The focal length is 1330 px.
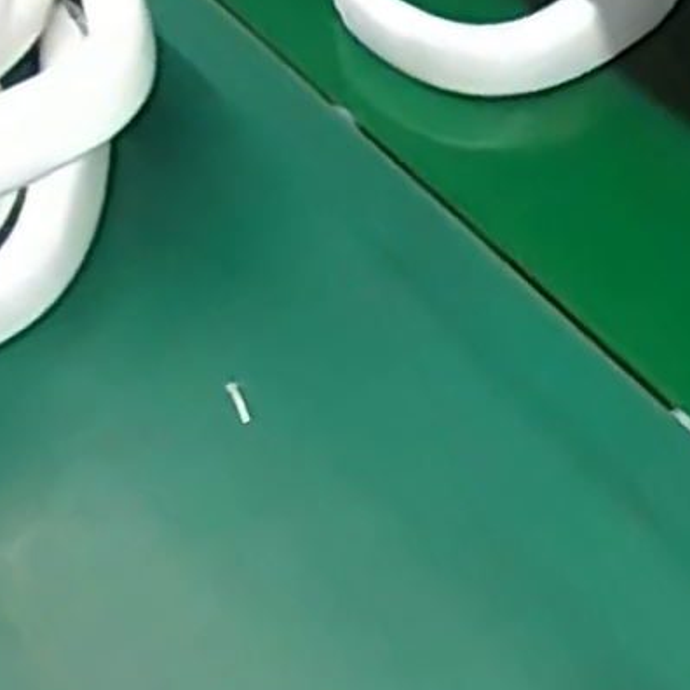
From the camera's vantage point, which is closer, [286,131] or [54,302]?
[54,302]

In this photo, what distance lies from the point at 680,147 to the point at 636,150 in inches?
1.00

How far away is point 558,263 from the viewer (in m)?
0.761

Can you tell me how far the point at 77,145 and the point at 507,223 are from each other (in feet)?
0.962

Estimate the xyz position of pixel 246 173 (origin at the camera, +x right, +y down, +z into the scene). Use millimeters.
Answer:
(-51, -89, 686)

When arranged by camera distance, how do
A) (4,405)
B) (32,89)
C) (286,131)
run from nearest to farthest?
1. (32,89)
2. (4,405)
3. (286,131)

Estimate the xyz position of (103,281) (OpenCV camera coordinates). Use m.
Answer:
(-0.116, -0.031, 0.648)

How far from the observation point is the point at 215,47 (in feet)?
2.364

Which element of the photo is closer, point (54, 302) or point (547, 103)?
point (54, 302)

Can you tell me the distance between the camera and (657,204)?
2.383ft

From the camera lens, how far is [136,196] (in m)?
0.673

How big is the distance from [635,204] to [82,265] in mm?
303

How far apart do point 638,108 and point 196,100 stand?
9.52 inches

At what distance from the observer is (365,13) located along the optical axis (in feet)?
2.294

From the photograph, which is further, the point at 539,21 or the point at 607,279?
the point at 607,279

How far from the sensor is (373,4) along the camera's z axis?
69.8 cm

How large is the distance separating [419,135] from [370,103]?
0.036m

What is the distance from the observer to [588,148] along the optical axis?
2.422 feet

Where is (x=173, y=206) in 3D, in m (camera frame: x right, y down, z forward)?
(-0.086, -0.070, 0.672)

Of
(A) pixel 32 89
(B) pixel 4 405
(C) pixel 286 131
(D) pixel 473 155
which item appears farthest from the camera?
(D) pixel 473 155

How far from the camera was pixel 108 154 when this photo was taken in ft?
2.187

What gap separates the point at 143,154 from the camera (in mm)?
684

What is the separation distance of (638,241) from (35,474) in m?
0.346
